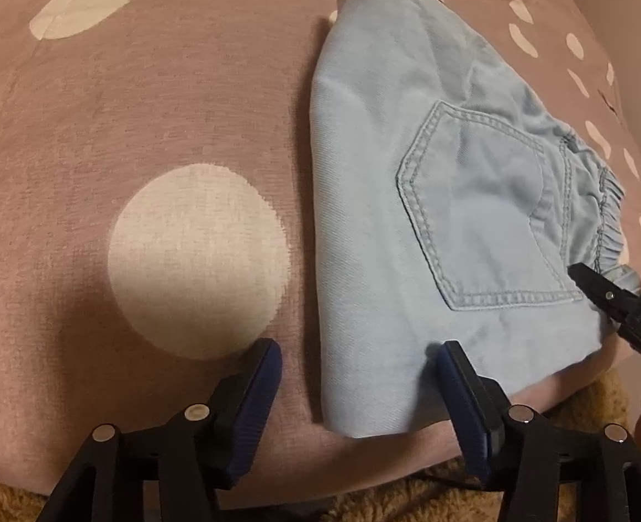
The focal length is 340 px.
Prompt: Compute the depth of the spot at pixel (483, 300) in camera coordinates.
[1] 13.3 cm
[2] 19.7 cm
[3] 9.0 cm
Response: 1

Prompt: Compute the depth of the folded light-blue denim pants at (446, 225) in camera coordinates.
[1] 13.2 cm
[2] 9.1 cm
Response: 1

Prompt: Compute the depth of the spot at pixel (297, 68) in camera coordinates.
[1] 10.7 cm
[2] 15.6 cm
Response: 2

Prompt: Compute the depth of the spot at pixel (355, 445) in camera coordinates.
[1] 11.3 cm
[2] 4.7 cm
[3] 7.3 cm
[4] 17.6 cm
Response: 1

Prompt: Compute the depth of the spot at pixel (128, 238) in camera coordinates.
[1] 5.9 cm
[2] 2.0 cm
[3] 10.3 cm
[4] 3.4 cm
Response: 3

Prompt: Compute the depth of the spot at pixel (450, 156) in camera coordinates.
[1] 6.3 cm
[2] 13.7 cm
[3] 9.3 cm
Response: 2

